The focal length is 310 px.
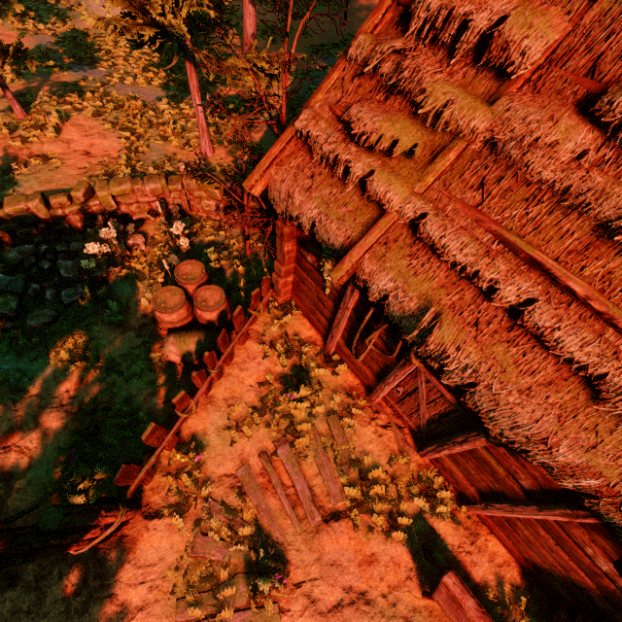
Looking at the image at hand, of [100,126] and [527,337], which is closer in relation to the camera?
[527,337]

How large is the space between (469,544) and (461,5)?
25.9 feet

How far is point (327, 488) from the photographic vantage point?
575 centimetres

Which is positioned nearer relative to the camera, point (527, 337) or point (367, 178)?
point (527, 337)

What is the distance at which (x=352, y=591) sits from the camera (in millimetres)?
5004

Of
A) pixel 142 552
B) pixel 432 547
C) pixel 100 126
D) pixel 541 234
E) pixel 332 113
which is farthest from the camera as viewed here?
pixel 100 126

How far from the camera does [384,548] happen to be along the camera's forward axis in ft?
17.5

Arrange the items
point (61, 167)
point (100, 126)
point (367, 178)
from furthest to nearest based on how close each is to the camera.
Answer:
1. point (100, 126)
2. point (61, 167)
3. point (367, 178)

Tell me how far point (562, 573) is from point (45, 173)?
1470 centimetres

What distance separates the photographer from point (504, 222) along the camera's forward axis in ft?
11.0

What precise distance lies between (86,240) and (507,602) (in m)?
11.3

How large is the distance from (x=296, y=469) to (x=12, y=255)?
7742 millimetres

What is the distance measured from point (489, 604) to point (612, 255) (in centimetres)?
581

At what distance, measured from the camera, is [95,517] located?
12.6 ft

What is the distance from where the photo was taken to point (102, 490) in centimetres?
527

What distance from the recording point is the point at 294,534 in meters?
5.38

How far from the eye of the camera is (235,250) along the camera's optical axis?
821 centimetres

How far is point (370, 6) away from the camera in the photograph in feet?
69.8

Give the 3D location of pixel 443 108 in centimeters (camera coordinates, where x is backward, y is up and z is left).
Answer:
(-363, 237, -155)

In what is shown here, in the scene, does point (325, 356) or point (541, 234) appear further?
point (325, 356)

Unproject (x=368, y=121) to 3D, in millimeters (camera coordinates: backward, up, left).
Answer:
(-3822, 2323, -711)

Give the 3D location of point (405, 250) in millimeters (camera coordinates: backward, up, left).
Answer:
(-3832, 748, -1168)

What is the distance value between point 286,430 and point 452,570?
3458 millimetres
